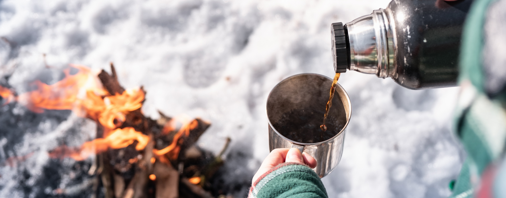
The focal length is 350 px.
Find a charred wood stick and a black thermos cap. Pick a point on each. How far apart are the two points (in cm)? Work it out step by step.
Charred wood stick: pixel (193, 136), depth ≈ 58.8 cm
Black thermos cap: pixel (340, 47), depth ≈ 32.3 cm
Difference in the image plane ≈ 21.0 cm
Depth difference = 58.8 - 32.3 = 26.5 cm
Distance = √(difference in the image plane² + depth difference²) = √(21.0² + 26.5²) = 33.8 cm
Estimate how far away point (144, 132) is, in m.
0.581
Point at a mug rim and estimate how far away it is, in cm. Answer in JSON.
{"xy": [311, 144], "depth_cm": 31.3}
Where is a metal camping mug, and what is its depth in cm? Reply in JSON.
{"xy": [303, 100], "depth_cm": 40.0}
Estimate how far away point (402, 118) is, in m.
0.647
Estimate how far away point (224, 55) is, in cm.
73.0
